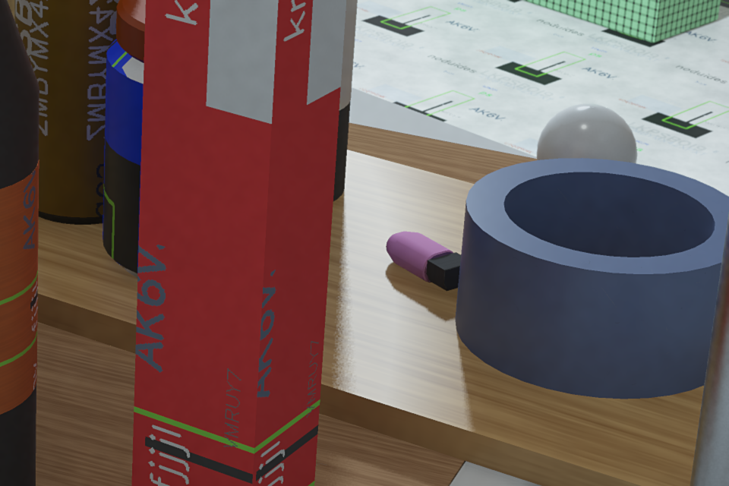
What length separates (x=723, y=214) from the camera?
2.768ft

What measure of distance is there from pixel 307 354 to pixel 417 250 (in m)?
0.180

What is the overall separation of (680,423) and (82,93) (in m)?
0.262

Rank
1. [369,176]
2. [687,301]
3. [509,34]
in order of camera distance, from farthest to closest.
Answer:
[509,34]
[369,176]
[687,301]

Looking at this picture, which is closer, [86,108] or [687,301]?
[687,301]

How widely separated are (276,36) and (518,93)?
2623 millimetres

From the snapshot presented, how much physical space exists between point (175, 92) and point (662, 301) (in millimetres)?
212

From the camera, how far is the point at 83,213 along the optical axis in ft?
2.981

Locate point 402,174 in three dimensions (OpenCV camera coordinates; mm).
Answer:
(16, -29, 984)

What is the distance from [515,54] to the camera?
3.399 m

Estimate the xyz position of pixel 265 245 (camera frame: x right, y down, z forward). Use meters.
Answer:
(-0.029, 0.001, 0.671)

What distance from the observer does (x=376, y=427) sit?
801 mm

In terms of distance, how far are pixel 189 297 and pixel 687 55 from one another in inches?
111.07

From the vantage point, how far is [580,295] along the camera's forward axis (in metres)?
0.797

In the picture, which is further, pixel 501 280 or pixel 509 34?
pixel 509 34

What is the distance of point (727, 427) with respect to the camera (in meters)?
0.723

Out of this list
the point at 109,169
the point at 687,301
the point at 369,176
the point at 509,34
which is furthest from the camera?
the point at 509,34

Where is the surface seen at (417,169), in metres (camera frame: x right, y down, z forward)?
(0.022, -0.031, 0.990)

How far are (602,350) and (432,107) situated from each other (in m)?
2.386

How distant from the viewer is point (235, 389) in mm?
694

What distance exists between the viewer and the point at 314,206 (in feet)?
2.270

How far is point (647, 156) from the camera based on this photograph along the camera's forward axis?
3.067 m

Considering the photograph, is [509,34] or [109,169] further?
[509,34]
